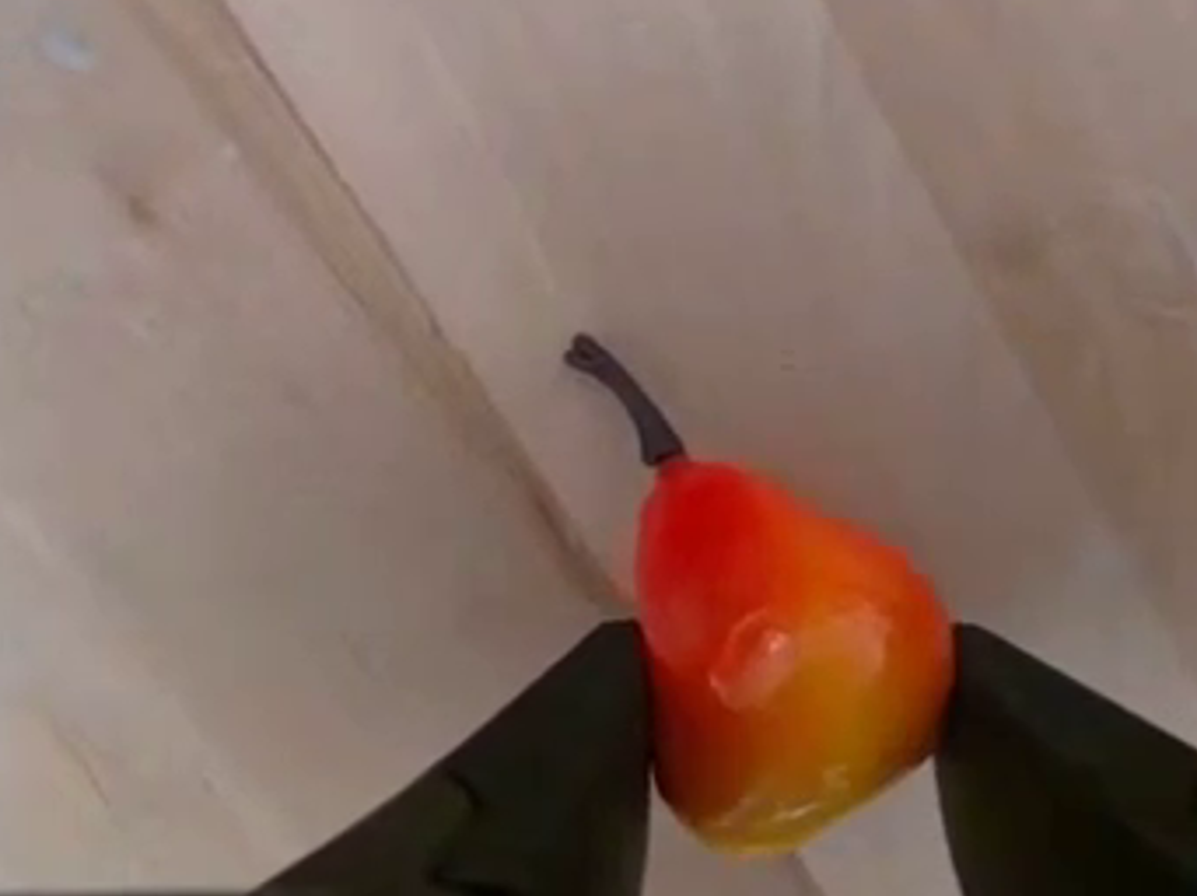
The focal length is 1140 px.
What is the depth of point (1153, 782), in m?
0.073
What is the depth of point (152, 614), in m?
0.115
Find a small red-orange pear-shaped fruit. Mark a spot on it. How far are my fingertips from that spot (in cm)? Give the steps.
Where the fingertips would meet: at (797, 686), depth: about 11.0 cm
Small red-orange pear-shaped fruit: at (796, 617), depth: about 9.1 cm
Ahead = object depth - fingertip depth = 9.1 - 11.0 = -1.9 cm
Right of the fingertips: about -0.2 cm
Down from the fingertips: about -0.9 cm
Straight-line distance = sqrt(ahead^2 + right^2 + down^2) = sqrt((-1.9)^2 + (-0.2)^2 + (-0.9)^2) = 2.1 cm
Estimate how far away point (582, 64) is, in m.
0.103
